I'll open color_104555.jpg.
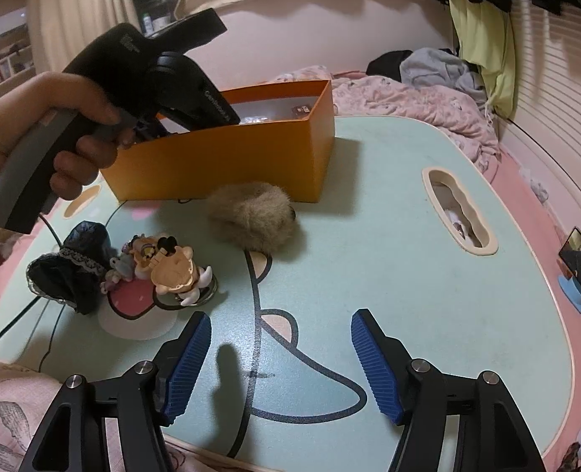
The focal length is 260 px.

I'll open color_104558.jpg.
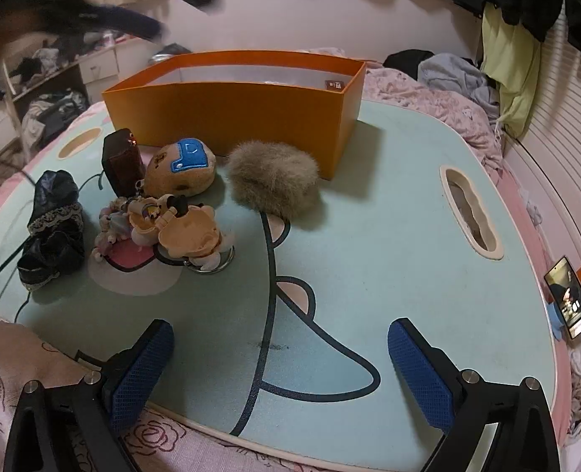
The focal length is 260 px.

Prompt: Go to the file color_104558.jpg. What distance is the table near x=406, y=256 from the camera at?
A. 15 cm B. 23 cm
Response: A

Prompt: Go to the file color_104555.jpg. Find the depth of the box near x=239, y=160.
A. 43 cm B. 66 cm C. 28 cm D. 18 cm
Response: D

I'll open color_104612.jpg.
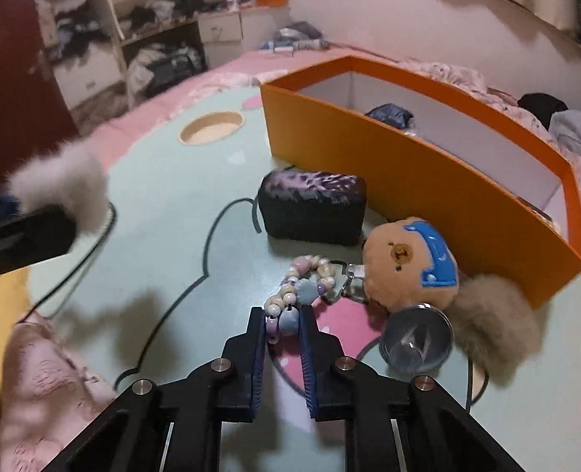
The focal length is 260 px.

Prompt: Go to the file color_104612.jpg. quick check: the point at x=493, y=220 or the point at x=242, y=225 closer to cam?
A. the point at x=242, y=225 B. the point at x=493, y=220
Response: B

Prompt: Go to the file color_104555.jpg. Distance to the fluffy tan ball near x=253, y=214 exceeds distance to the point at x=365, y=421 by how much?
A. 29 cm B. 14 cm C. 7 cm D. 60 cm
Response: C

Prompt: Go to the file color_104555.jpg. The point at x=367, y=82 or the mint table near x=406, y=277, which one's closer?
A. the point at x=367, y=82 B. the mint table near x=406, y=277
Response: B

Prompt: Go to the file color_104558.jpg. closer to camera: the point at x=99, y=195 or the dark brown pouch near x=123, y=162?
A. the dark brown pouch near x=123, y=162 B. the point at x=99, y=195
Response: A

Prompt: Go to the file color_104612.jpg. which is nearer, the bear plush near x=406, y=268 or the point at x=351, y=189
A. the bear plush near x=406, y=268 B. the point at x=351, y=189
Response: A

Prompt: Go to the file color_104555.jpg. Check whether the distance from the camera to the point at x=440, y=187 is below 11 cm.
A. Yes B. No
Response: B

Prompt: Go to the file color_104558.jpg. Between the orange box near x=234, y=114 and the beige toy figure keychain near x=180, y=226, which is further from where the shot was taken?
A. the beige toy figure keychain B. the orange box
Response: B

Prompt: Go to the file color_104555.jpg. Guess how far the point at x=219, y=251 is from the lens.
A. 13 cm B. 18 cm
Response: B

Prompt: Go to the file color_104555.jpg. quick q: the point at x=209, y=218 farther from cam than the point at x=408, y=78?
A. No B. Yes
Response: A

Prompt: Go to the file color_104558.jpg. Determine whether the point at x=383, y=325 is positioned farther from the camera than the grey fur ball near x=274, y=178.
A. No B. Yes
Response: A

